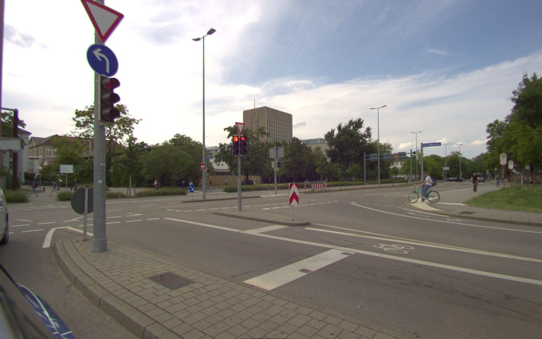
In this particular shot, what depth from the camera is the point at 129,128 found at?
61.3 meters

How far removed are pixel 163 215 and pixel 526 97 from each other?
90.9 ft

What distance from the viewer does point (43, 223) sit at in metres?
10.4

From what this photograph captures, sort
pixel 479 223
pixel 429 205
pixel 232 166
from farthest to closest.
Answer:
pixel 232 166 → pixel 429 205 → pixel 479 223

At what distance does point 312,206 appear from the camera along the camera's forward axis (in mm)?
15517

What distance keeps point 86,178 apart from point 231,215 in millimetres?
56474

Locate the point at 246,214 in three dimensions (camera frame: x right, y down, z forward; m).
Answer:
(-0.79, 1.75, 11.09)

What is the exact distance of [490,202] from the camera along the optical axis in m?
15.2

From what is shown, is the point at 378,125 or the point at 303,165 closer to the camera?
the point at 378,125

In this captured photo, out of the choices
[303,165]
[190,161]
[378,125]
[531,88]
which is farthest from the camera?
[303,165]

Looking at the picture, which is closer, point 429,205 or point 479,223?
point 479,223

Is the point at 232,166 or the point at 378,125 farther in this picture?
the point at 232,166

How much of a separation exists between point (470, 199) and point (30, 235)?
21.8m

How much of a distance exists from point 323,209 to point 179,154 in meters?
28.8

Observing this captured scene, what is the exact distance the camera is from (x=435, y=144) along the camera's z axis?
1675 cm

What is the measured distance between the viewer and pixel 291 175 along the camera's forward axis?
221 ft

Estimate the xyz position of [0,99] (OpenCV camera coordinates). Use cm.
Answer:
(-4980, -1261, 5264)

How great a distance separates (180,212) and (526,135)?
59.1 m

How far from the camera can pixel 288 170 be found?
222 ft

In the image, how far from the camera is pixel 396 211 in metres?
13.8

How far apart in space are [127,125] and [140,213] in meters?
53.2

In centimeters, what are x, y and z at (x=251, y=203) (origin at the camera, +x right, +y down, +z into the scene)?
(-97, 218, 1790)

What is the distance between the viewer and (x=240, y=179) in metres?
67.3
